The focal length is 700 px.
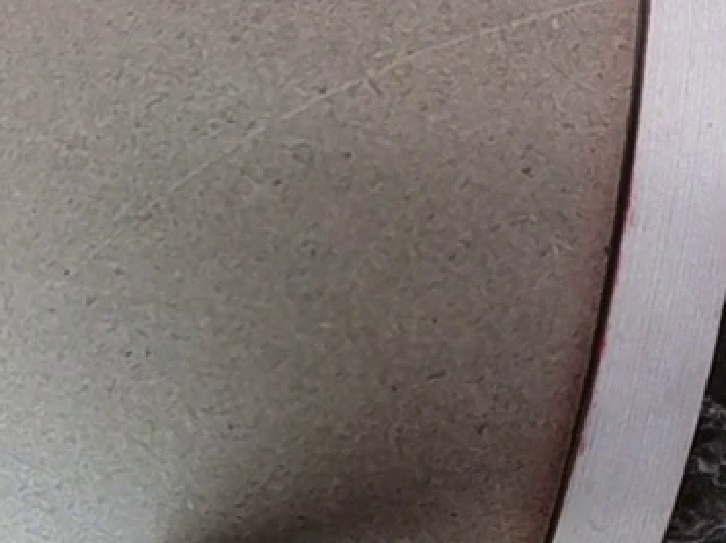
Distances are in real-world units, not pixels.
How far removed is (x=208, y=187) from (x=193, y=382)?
0.103 ft

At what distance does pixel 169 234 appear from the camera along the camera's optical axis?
110 millimetres

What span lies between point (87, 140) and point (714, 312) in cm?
10.7

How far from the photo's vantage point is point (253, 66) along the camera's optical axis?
4.24 inches

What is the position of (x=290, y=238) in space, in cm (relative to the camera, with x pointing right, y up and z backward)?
(-1.1, 0.5, -10.9)

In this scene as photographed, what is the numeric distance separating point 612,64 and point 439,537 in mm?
82

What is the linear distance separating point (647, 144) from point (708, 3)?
0.03 metres

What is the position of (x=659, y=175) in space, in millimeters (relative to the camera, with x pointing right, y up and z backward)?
(48, 16, -106)

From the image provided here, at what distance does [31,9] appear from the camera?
110mm

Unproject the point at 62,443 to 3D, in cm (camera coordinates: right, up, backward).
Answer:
(-5.3, -3.0, -11.3)

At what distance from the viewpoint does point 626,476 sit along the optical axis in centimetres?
10.7

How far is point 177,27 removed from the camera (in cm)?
10.8

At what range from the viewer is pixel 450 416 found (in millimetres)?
109

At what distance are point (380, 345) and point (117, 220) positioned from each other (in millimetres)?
47

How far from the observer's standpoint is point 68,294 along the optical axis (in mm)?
112

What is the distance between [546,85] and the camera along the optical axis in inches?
4.21

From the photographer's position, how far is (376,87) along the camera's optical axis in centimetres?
10.8
